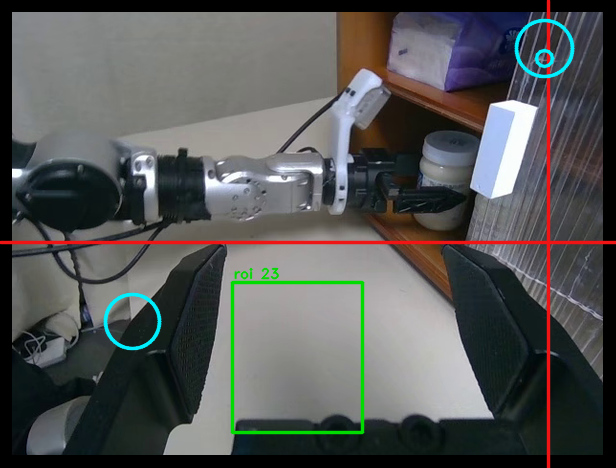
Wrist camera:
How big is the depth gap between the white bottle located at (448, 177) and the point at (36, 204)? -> 7.2 cm
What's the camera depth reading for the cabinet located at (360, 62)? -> 34.8 cm
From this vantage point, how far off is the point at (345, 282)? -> 38.5 cm
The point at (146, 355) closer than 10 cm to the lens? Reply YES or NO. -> YES
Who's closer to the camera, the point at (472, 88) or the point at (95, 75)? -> The point at (472, 88)
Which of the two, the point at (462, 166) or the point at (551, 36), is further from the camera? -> The point at (462, 166)
